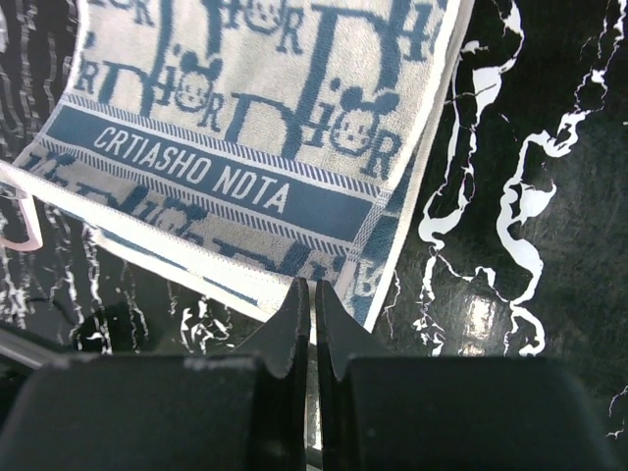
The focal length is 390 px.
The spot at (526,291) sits 20.1 cm from the camera.
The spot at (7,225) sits 38.2 cm from the camera.
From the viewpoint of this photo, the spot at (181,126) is 25.1 cm away.
